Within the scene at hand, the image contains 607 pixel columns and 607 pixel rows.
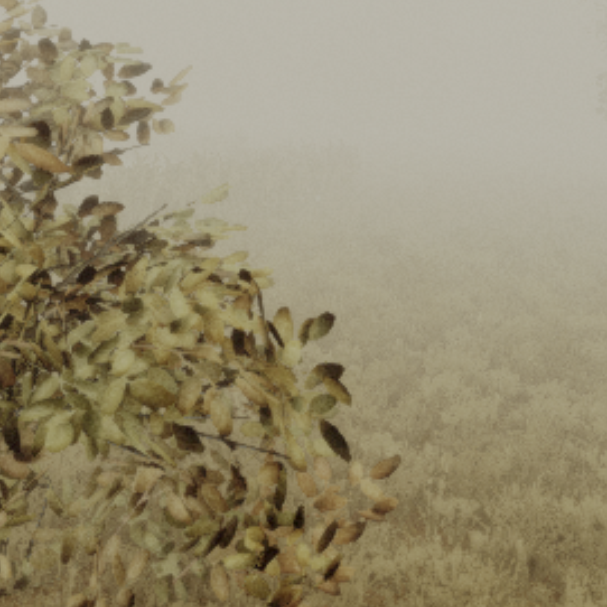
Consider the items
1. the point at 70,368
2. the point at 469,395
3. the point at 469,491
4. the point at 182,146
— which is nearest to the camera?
the point at 70,368

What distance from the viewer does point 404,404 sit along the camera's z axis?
790 cm

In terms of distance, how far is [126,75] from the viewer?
3.93 m

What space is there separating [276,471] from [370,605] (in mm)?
2090

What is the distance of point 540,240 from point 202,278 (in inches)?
634

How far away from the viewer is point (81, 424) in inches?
103

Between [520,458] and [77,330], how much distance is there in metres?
4.86

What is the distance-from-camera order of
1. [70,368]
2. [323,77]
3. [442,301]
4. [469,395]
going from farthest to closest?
[323,77] → [442,301] → [469,395] → [70,368]

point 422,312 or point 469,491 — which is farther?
point 422,312

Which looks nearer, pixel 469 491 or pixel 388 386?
pixel 469 491

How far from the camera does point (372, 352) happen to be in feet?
31.3

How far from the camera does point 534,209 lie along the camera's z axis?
2360 centimetres

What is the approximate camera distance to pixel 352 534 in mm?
3851

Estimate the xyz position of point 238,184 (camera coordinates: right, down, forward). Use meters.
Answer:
(-1.59, -3.08, 18.02)

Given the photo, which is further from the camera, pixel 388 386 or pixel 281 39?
pixel 281 39

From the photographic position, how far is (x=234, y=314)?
9.62ft

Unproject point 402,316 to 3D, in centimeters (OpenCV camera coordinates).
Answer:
(153, 14, 1095)

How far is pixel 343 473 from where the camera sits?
642cm

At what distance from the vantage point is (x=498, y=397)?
25.8 feet
